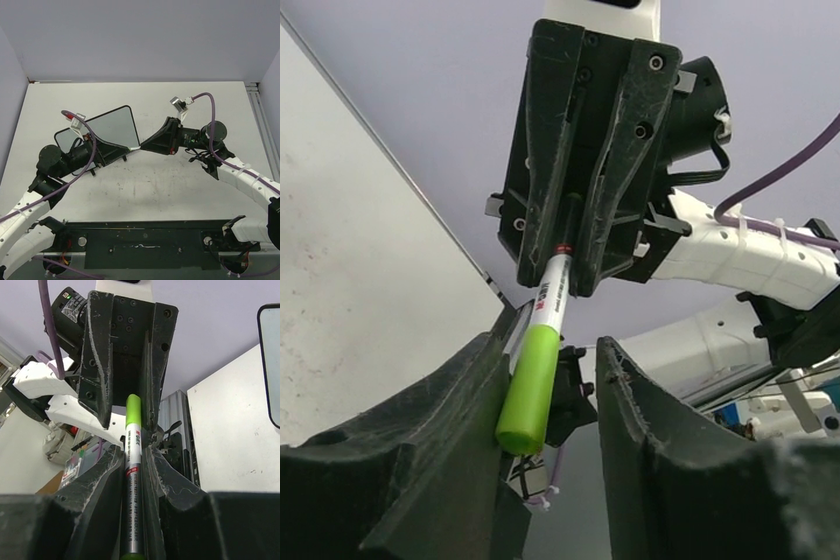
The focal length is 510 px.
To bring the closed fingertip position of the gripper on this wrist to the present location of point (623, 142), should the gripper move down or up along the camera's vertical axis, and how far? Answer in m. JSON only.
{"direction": "up", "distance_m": 0.074}

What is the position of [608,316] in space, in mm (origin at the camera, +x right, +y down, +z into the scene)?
(83, 63, 866)

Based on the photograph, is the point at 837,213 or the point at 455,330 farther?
the point at 837,213

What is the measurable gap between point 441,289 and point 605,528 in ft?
2.088

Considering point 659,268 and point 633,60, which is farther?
point 659,268

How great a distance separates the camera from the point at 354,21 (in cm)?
74.6

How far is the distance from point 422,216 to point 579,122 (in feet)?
1.771

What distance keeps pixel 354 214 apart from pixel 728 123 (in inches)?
18.30

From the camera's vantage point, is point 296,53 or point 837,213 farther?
point 837,213

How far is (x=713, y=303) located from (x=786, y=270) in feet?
1.339

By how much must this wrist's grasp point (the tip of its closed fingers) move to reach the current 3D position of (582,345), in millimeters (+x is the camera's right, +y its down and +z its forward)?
(44, 96, 746)

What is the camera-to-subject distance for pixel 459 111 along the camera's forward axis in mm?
770

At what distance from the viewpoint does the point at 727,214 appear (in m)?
0.400

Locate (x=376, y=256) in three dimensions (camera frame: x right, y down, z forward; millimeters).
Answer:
(-219, -28, 605)

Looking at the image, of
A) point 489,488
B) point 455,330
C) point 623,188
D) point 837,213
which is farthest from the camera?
point 837,213

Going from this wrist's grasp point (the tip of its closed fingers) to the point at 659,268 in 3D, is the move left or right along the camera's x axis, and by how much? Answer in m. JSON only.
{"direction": "right", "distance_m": 0.081}

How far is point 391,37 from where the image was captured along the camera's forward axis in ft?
2.446

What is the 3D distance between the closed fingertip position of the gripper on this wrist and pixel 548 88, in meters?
0.118

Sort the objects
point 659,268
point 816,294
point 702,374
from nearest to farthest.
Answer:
point 659,268 < point 816,294 < point 702,374

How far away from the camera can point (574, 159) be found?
0.235 meters

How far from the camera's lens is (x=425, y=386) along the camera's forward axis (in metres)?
0.101

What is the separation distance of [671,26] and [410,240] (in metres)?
0.455

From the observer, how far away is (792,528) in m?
0.031

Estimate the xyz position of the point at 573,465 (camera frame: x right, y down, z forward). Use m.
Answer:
(0.020, 0.270, 0.732)

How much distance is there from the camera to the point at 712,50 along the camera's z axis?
0.680 m

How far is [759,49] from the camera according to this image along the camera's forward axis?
67.1 cm

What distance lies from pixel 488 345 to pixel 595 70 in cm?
15.4
